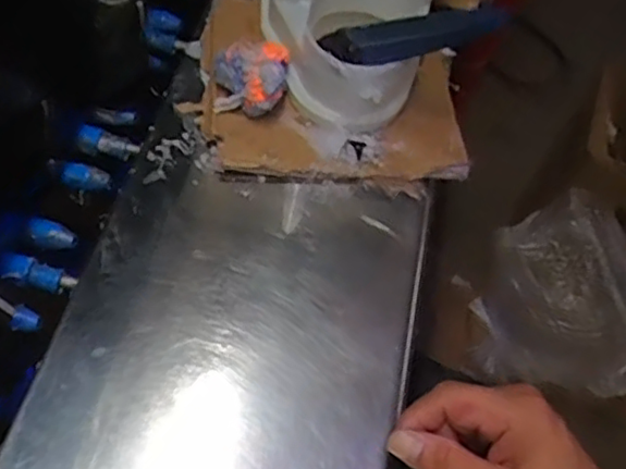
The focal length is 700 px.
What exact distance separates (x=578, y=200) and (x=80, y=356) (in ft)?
2.741

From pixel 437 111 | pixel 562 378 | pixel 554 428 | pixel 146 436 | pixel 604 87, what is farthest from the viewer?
pixel 604 87

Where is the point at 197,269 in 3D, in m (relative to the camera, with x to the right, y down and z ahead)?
(-0.082, 0.025, 0.488)

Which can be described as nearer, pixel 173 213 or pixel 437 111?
pixel 173 213

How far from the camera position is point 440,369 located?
31.24 inches

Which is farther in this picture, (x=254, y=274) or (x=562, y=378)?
(x=562, y=378)

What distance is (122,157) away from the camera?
0.586m

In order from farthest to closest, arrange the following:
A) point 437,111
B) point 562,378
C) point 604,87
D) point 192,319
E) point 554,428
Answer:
point 604,87, point 562,378, point 437,111, point 192,319, point 554,428

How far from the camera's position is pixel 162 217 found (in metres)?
0.511

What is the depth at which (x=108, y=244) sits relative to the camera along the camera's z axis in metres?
0.488

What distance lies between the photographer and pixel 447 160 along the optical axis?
55.9cm

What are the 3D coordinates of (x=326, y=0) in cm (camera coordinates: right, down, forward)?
(0.9, -18.3, 55.9)

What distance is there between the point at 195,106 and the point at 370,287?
21.5 centimetres

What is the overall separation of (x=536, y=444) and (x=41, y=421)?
0.276 metres

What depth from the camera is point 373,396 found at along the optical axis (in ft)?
1.468

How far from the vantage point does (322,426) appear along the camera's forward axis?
429 millimetres

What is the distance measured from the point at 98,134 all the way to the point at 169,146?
7.5 centimetres

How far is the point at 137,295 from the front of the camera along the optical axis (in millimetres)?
469

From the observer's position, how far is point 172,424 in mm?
418

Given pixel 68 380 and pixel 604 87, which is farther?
pixel 604 87

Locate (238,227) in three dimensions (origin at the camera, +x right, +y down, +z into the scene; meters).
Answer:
(-0.055, -0.005, 0.511)

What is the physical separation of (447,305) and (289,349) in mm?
908

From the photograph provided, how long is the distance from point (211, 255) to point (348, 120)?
153 millimetres
